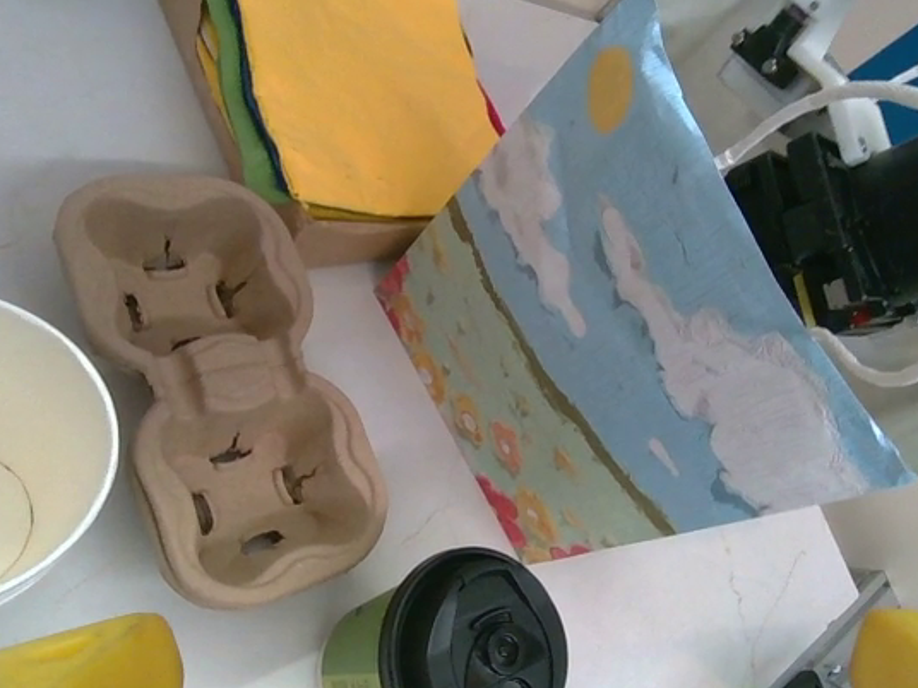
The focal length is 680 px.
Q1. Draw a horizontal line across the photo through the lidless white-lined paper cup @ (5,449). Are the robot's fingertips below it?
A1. Yes.

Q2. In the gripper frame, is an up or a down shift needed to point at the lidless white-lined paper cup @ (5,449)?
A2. The gripper should go down.

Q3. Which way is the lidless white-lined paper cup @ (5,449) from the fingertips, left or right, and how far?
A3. Roughly 191 millimeters left.

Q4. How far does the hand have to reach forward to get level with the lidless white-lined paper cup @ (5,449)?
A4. 148 millimeters.

